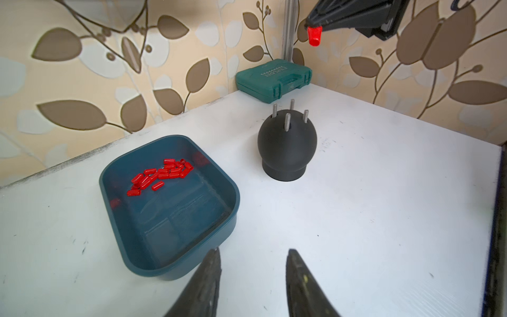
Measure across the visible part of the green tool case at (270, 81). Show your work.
Physical size ~ 26.7 cm
Edges: (243, 91), (309, 68)
Size in pixels = sqrt((309 - 243)**2 + (91 - 68)**2) = 70 px
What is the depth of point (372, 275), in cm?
24.6
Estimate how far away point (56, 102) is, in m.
0.391
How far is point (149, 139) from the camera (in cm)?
48.3
